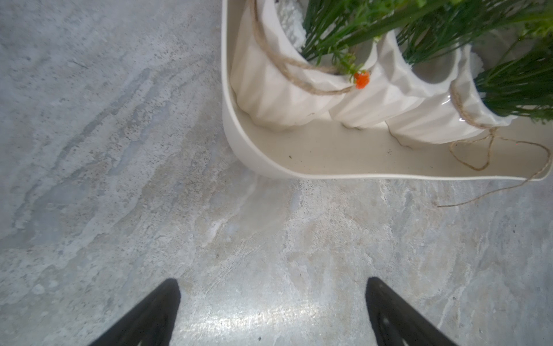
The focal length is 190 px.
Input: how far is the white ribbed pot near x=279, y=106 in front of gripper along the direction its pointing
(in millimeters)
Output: 76 mm
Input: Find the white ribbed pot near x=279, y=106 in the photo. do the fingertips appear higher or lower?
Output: lower
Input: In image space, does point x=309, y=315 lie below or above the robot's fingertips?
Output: below
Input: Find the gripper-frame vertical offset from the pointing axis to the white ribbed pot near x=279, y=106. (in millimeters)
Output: up: 68 mm
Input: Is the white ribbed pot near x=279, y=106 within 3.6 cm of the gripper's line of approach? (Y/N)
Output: N
